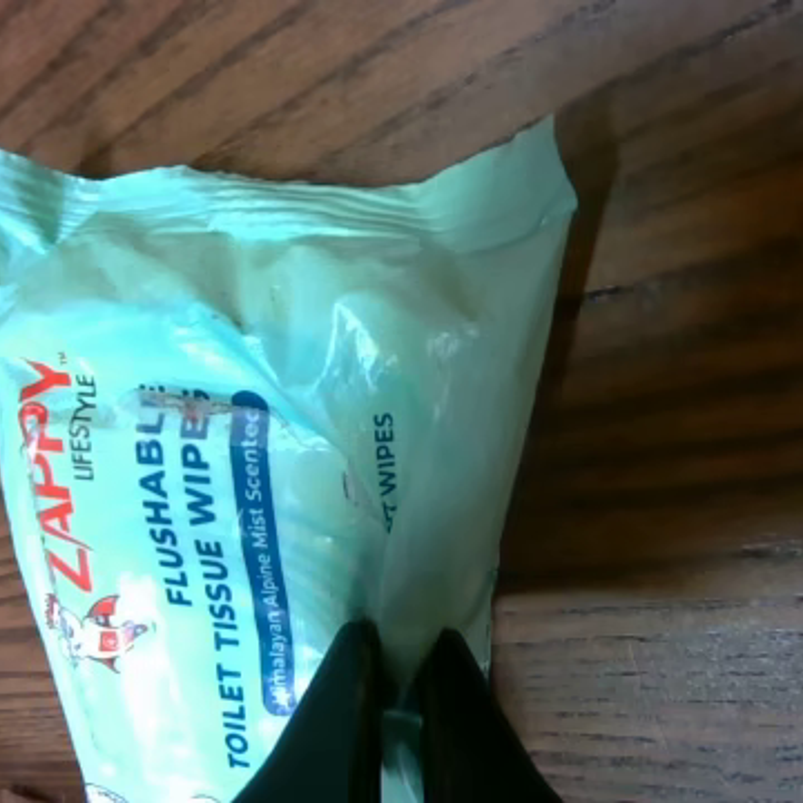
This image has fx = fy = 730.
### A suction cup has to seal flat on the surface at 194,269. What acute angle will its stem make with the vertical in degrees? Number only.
37

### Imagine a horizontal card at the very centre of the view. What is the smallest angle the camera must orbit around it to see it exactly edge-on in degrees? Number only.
60

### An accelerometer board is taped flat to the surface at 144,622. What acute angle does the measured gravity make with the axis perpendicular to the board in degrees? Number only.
7

